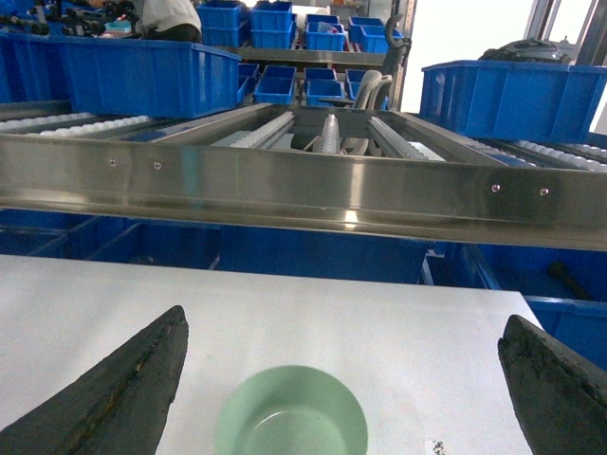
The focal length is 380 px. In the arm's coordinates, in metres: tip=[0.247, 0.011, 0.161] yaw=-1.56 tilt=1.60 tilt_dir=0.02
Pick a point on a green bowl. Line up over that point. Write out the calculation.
Green bowl: pixel (291, 409)
Spot straight below the gripper: below the picture
Offset right in the picture ≈ -0.024 m
Offset up in the picture ≈ 0.154 m
Picture right, in the arm's axes = (cos(yaw), sin(yaw)) = (cos(-1.56), sin(-1.56)) = (0.011, -1.000)
Picture up, in the arm's axes = (-sin(yaw), cos(yaw)) = (1.000, 0.011)
Move = offset right × picture right + offset up × picture up = -0.024 × (0.011, -1.000) + 0.154 × (1.000, 0.011) = (0.154, 0.026) m
Target = tip + move = (0.247, 0.011) + (0.154, 0.026) = (0.401, 0.037) m
Length of the move = √(0.154² + 0.026²) = 0.156 m
Lined up before moving (within 0.02 m)? 0.156 ≥ 0.02, so no
